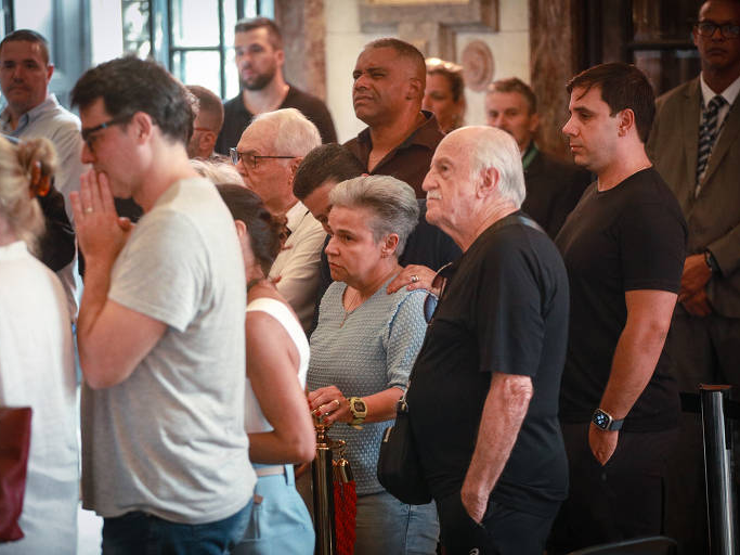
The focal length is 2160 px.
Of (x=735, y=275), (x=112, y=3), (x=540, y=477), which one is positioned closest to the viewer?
(x=540, y=477)

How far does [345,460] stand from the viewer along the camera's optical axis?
5.25 meters

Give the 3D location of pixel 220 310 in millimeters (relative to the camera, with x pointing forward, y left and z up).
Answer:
(3572, 247, -55)

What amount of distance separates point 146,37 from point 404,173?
534 centimetres

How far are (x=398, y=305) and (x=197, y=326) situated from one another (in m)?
1.98

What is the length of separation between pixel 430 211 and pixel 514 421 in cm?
66

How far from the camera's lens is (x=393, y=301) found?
5.49 m

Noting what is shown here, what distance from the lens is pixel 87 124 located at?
3634 mm

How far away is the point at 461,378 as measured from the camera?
15.4 feet

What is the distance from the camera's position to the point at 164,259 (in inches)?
133

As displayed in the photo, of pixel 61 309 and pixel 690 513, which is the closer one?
pixel 61 309

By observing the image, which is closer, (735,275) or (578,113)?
(578,113)

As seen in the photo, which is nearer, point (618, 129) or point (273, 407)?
point (273, 407)

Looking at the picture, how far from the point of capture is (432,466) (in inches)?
188

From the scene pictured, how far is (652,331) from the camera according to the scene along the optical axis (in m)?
5.50

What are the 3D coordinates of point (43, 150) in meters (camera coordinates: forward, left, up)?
(3.64, 0.55, 0.21)

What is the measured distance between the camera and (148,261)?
133 inches

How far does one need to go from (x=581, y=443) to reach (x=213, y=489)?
7.94 feet

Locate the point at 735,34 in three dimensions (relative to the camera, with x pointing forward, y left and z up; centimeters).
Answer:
(860, -145, 97)

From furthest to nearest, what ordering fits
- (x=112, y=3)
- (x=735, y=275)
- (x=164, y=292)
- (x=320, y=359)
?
(x=112, y=3), (x=735, y=275), (x=320, y=359), (x=164, y=292)

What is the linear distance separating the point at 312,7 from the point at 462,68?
1.49 meters

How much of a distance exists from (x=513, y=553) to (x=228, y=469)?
3.90ft

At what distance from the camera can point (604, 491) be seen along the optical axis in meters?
5.76
